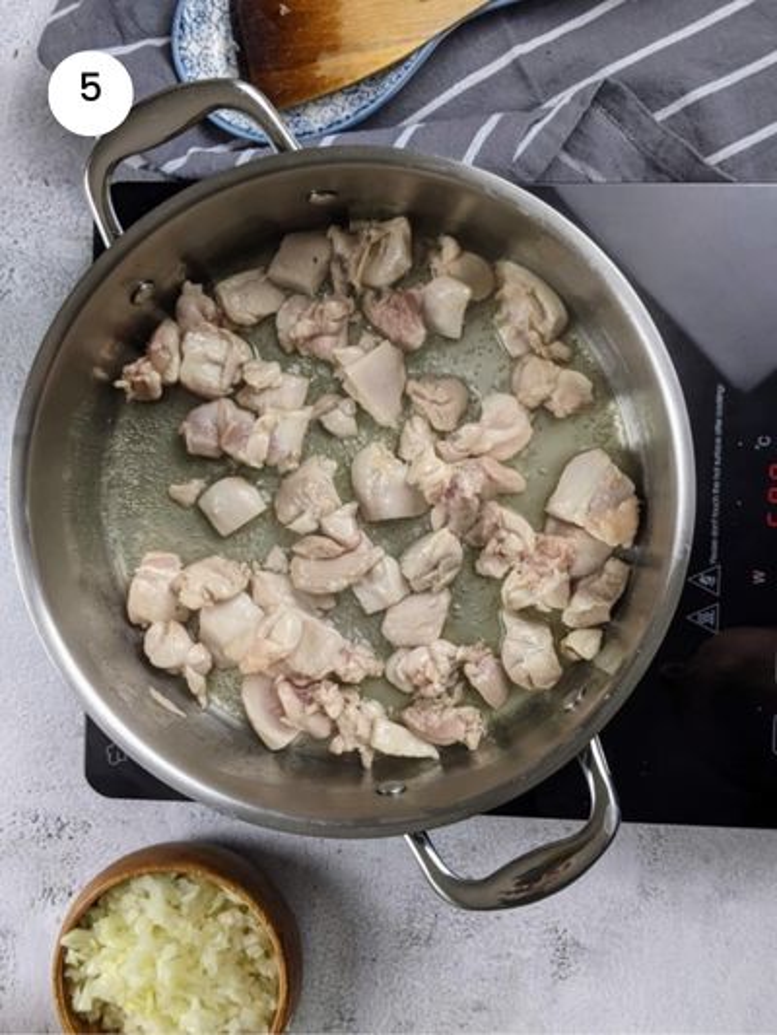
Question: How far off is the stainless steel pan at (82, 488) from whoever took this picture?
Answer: Approximately 89.3 centimeters

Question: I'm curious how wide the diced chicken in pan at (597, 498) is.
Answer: Approximately 3.3 centimeters

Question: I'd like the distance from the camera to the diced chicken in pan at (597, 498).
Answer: Approximately 86.0 centimeters

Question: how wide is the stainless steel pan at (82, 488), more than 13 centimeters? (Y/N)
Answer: Y

